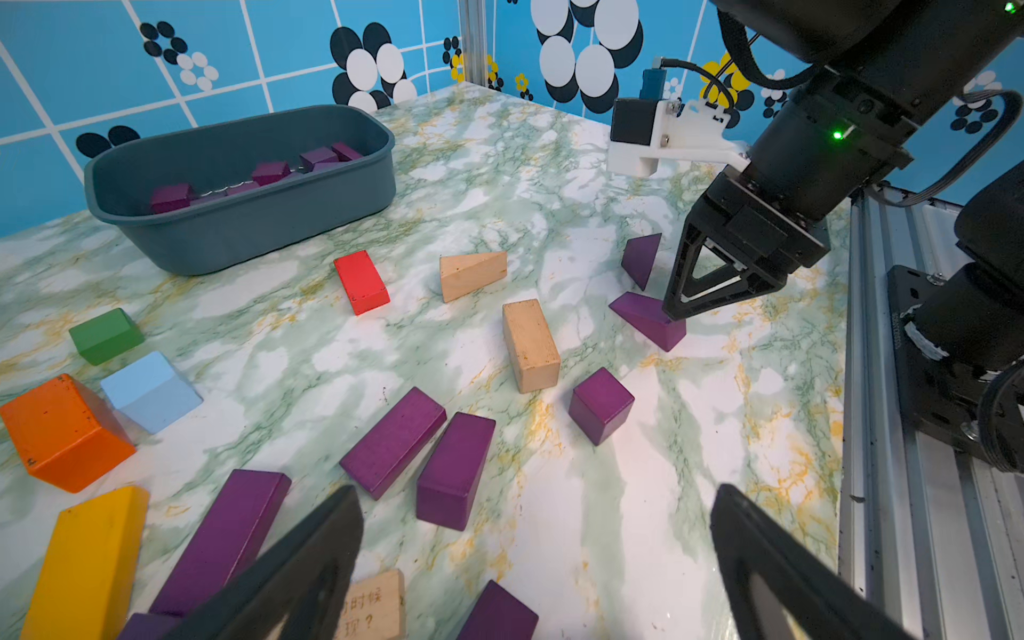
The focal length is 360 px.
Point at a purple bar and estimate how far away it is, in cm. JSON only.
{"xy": [455, 470], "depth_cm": 20.5}
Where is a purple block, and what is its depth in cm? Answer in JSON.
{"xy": [497, 612], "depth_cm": 17.4}
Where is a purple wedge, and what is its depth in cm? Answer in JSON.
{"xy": [648, 323], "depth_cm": 29.6}
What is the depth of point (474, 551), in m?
0.195
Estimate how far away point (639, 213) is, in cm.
43.6
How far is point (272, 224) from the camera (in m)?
0.330
